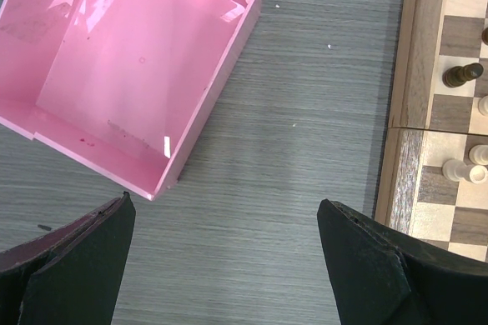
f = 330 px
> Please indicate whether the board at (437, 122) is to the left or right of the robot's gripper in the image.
right
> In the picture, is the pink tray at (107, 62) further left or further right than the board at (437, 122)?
left
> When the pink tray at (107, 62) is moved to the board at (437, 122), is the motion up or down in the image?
down
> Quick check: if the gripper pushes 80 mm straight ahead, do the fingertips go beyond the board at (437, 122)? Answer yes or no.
No.
